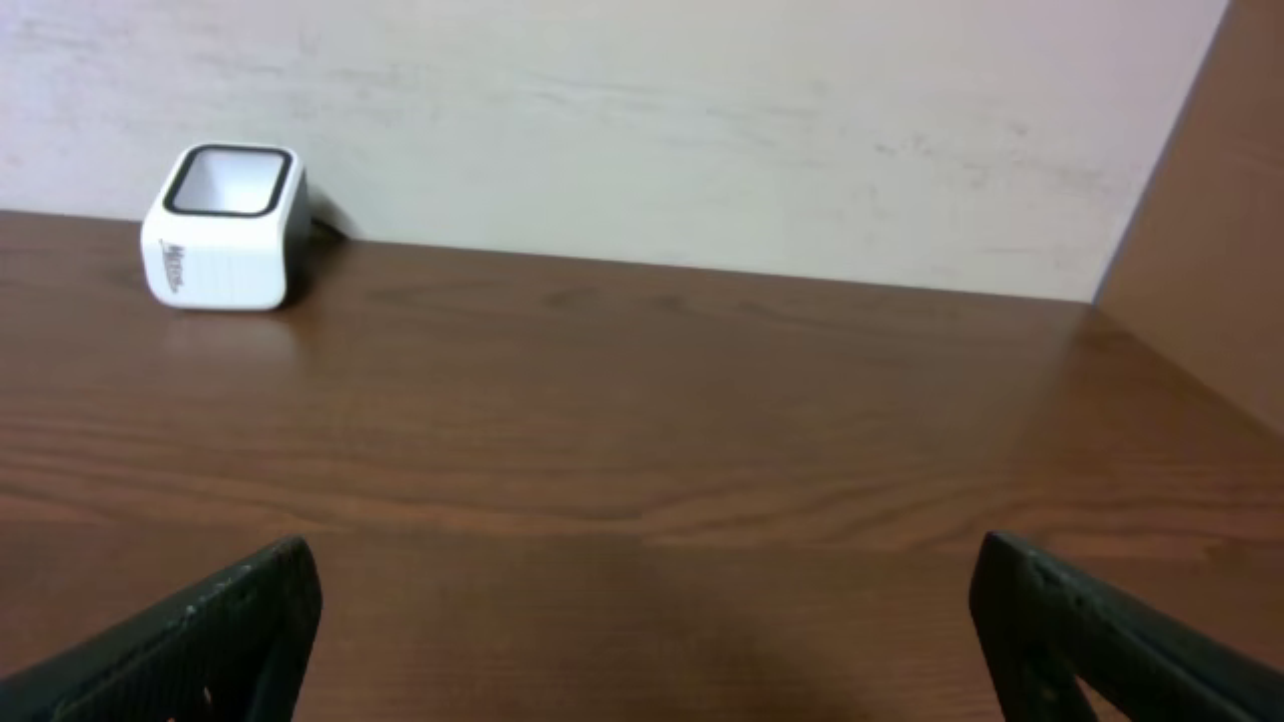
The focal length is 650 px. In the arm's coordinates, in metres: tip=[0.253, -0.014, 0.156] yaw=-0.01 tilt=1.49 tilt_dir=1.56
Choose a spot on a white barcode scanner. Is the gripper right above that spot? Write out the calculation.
White barcode scanner: at (229, 217)
Where the gripper would land: below the image
Gap right in the image ≈ -0.265 m
Gap up in the image ≈ 0.347 m
Image right, in the arm's axes = (cos(yaw), sin(yaw)) = (cos(-0.01), sin(-0.01)) = (1.000, -0.010)
Image up, in the arm's axes = (-sin(yaw), cos(yaw)) = (0.010, 1.000)
Move = gap right · image right + gap up · image up = -0.265 · (1.000, -0.010) + 0.347 · (0.010, 1.000) = (-0.262, 0.350) m
Goal = tip + move = (0.253, -0.014) + (-0.262, 0.350) = (-0.009, 0.336) m
Length of the move = √((-0.262)² + 0.350²) = 0.437 m
Lined up (within 0.02 m)? 0.437 ≥ 0.02, so no
